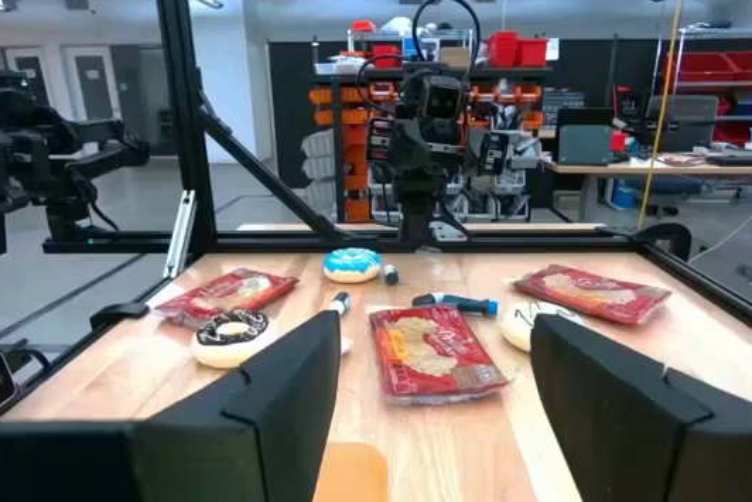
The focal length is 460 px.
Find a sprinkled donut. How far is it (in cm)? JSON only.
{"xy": [232, 338], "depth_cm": 44.2}
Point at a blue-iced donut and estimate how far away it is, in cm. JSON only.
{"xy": [351, 263], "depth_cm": 64.0}
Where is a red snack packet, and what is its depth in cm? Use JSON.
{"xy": [438, 369], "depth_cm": 40.7}
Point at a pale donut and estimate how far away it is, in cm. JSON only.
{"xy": [520, 316], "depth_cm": 47.6}
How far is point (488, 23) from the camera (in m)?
4.641
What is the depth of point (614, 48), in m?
4.456
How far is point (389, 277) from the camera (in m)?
0.627
